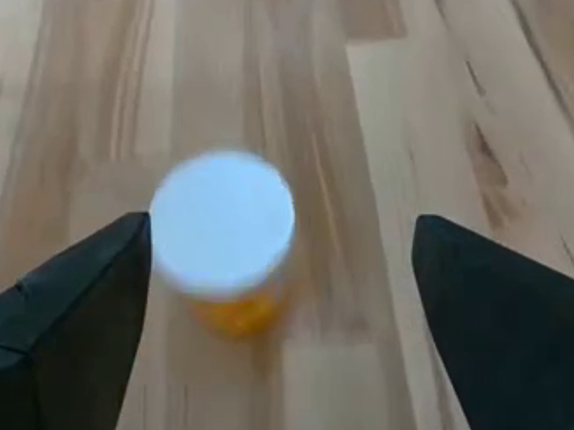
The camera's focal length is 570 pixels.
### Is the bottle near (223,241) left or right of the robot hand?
Left

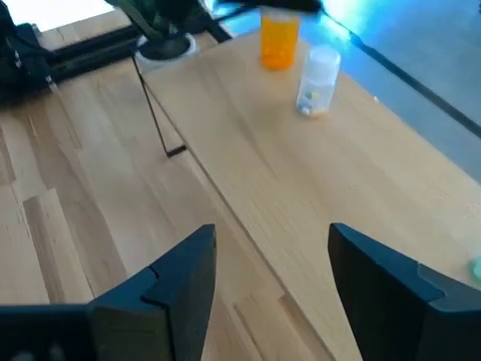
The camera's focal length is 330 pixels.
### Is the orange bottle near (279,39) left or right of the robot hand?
Right

